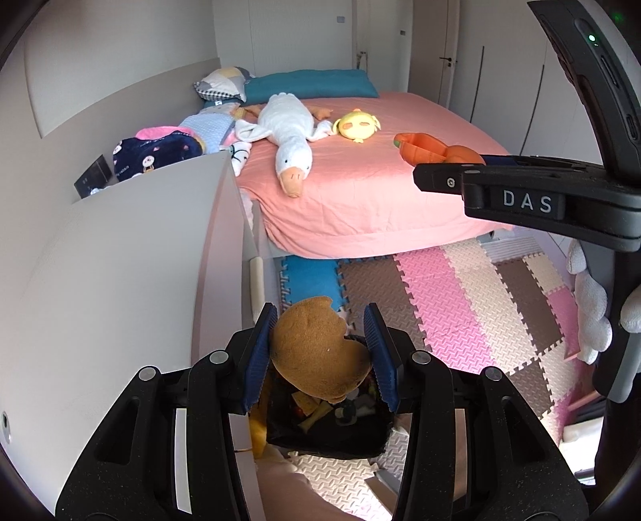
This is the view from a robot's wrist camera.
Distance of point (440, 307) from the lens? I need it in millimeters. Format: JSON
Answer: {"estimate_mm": 995}
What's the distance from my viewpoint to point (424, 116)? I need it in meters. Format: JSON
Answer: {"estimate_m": 1.385}
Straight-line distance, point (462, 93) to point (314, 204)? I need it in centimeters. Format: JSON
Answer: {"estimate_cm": 238.1}
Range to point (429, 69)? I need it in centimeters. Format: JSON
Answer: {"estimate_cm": 213.7}
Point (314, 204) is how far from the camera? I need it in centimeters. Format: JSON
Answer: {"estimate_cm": 89.4}
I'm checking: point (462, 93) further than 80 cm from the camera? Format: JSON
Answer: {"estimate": true}
